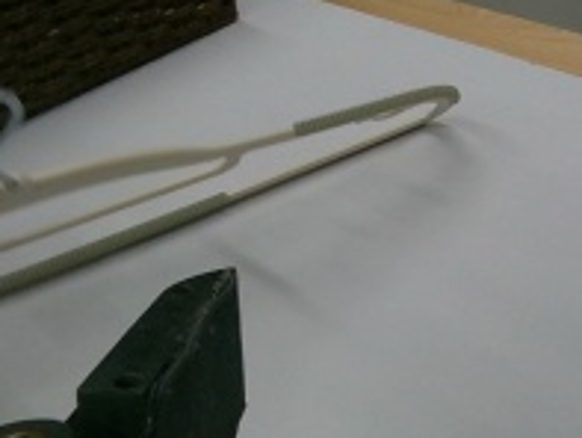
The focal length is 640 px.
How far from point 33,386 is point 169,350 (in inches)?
8.35

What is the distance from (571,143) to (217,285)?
0.29m

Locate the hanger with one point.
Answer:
(243, 158)

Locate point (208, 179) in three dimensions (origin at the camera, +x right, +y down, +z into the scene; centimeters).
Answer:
(-4.3, -2.1, 36.3)

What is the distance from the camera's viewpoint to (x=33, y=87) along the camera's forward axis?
1.435 ft

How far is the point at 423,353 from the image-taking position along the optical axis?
0.24m

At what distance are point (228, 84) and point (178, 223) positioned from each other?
14.3 cm

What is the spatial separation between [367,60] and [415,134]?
3.89 inches

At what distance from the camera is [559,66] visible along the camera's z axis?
435mm

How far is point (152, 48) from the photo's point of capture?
0.48 meters

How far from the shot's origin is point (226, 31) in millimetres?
514

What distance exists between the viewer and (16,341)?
28.9 centimetres

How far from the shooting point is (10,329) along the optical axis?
0.29 meters

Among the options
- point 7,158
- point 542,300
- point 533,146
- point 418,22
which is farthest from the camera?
point 418,22

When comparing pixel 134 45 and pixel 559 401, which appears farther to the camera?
pixel 134 45

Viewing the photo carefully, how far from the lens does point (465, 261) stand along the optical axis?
280 mm

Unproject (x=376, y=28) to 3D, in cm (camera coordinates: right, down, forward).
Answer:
(6.5, -14.0, 48.1)

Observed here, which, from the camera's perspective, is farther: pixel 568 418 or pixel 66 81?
pixel 66 81
